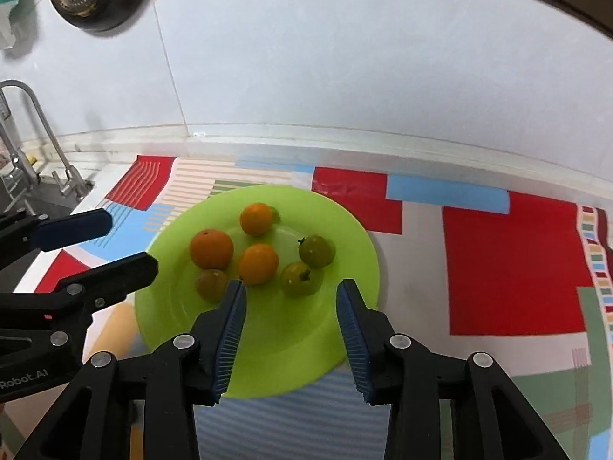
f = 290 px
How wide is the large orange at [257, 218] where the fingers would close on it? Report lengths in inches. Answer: 1.3 inches.
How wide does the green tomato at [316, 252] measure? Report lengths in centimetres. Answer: 3.1 centimetres.
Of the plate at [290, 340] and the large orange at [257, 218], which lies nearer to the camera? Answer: The plate.
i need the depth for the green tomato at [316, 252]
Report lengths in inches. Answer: 9.5 inches.
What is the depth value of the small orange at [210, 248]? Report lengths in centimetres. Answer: 24.2 centimetres.
